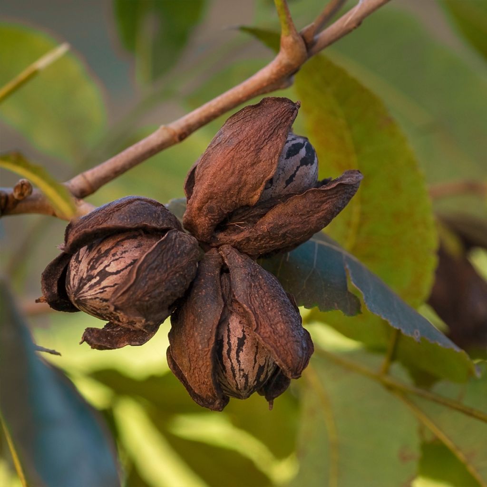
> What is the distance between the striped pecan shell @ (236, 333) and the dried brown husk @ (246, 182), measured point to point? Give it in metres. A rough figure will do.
0.04 metres
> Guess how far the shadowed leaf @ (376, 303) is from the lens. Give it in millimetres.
319 millimetres
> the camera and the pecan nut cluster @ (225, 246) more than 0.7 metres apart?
nope
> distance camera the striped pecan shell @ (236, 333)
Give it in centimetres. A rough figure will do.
28 centimetres
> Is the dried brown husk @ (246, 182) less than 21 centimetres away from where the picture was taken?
nope
